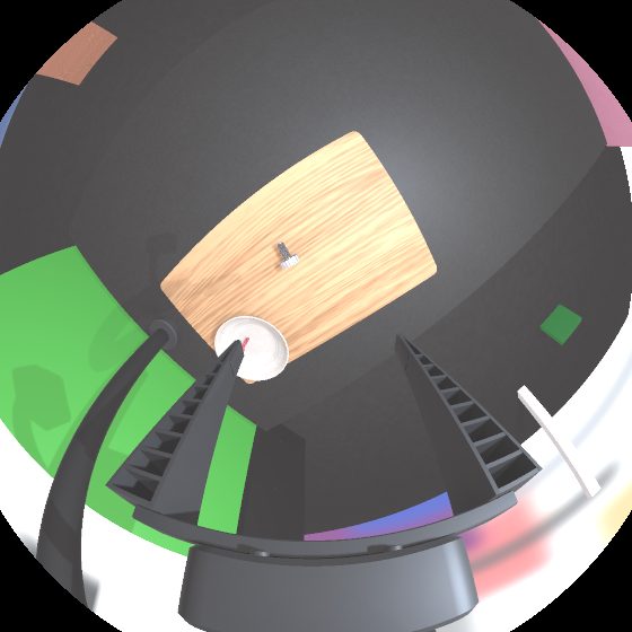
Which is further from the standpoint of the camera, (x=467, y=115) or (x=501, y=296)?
(x=501, y=296)

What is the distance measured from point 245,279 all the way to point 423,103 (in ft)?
1.790

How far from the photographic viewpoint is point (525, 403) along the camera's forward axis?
157.4 centimetres

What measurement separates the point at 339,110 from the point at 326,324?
0.454 metres

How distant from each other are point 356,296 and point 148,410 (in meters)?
0.592

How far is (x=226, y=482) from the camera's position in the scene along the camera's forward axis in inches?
19.38

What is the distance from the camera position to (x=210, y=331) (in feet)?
1.668

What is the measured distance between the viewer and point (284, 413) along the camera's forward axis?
2.061ft

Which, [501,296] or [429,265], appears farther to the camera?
[501,296]

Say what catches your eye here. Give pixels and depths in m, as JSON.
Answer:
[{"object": "bowl", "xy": [257, 348], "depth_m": 0.524}, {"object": "bolt", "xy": [287, 256], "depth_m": 0.417}]

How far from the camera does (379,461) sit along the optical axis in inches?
78.39

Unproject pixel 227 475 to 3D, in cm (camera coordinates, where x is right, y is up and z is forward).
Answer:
(-25.1, -45.3, 51.2)

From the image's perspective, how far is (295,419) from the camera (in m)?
1.653

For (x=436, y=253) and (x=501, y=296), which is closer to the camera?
(x=436, y=253)

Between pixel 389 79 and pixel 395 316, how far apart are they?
53.6 cm

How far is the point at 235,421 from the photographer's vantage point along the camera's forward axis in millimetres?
685

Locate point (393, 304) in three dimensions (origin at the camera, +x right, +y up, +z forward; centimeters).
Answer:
(17.0, 2.6, 48.8)

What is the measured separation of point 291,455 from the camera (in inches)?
59.27
